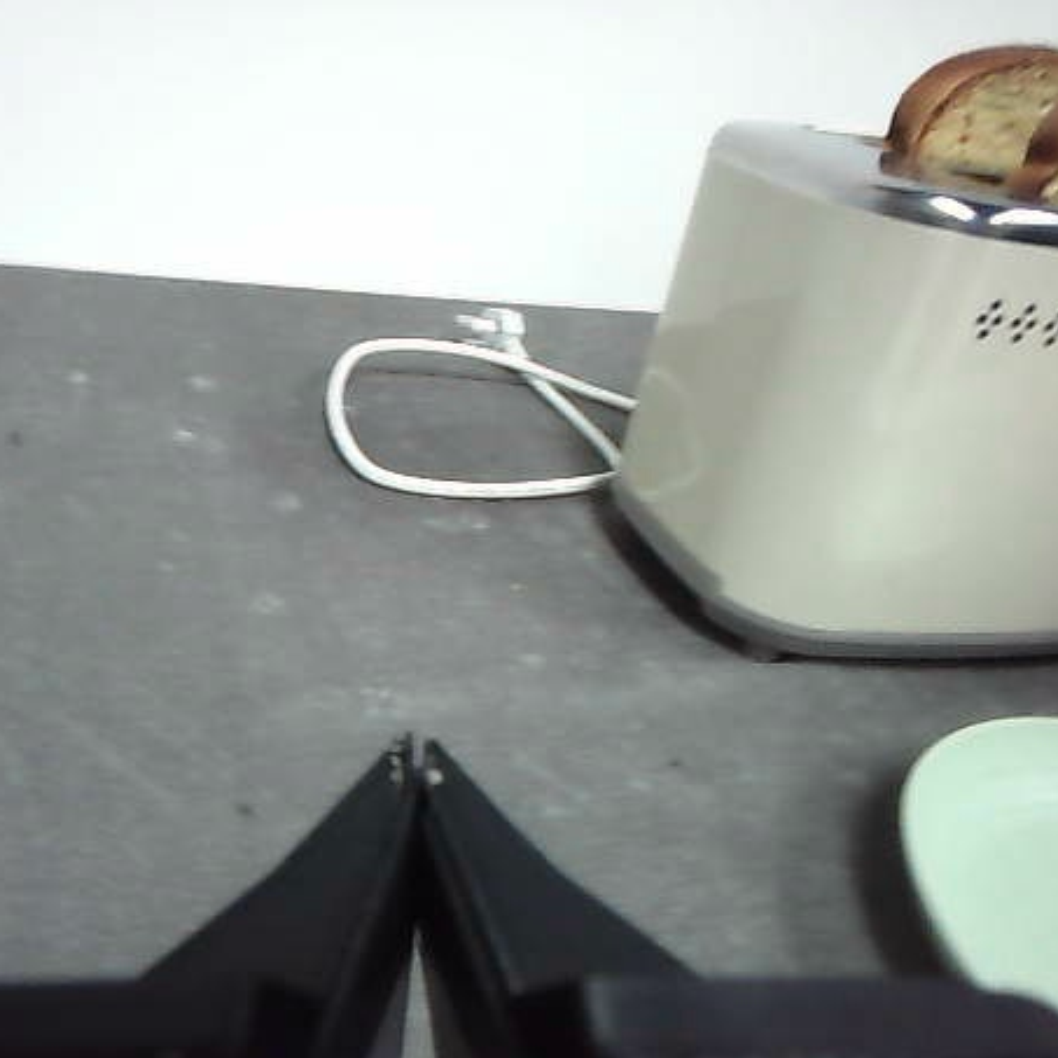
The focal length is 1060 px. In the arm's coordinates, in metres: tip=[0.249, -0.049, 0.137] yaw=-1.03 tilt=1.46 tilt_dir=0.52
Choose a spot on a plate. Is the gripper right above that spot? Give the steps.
Plate: at (1021, 811)
Spot straight below the gripper: below the image
Gap right in the image ≈ 0.219 m
Gap up in the image ≈ 0.167 m
Image right, in the arm's axes = (cos(yaw), sin(yaw)) = (cos(-1.03), sin(-1.03)) = (0.515, -0.857)
Image up, in the arm's axes = (-sin(yaw), cos(yaw)) = (0.857, 0.515)
Move = gap right · image right + gap up · image up = 0.219 · (0.515, -0.857) + 0.167 · (0.857, 0.515) = (0.256, -0.102) m
New position = tip + move = (0.249, -0.049) + (0.256, -0.102) = (0.505, -0.151) m
Distance to move = √(0.256² + (-0.102)²) = 0.276 m
Lined up (within 0.02 m)? 0.276 ≥ 0.02, so no
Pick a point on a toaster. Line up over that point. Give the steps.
Toaster: at (881, 461)
Spot straight below the gripper: below the image
Gap right in the image ≈ 0.167 m
Gap up in the image ≈ 0.238 m
Image right, in the arm's axes = (cos(yaw), sin(yaw)) = (cos(-1.03), sin(-1.03)) = (0.515, -0.857)
Image up, in the arm's axes = (-sin(yaw), cos(yaw)) = (0.857, 0.515)
Move = gap right · image right + gap up · image up = 0.167 · (0.515, -0.857) + 0.238 · (0.857, 0.515) = (0.290, -0.021) m
New position = tip + move = (0.249, -0.049) + (0.290, -0.021) = (0.539, -0.070) m
Distance to move = √(0.290² + (-0.021)²) = 0.291 m
Lined up to begin with (within 0.02 m)? 0.291 ≥ 0.02, so no
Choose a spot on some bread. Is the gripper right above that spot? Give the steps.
Bread: at (965, 117)
Spot straight below the gripper: below the image
Gap right in the image ≈ 0.192 m
Gap up in the image ≈ 0.322 m
Image right, in the arm's axes = (cos(yaw), sin(yaw)) = (cos(-1.03), sin(-1.03)) = (0.515, -0.857)
Image up, in the arm's axes = (-sin(yaw), cos(yaw)) = (0.857, 0.515)
Move = gap right · image right + gap up · image up = 0.192 · (0.515, -0.857) + 0.322 · (0.857, 0.515) = (0.375, 0.001) m
New position = tip + move = (0.249, -0.049) + (0.375, 0.001) = (0.624, -0.048) m
Distance to move = √(0.375² + 0.001²) = 0.375 m
Lined up (within 0.02 m)? 0.375 ≥ 0.02, so no
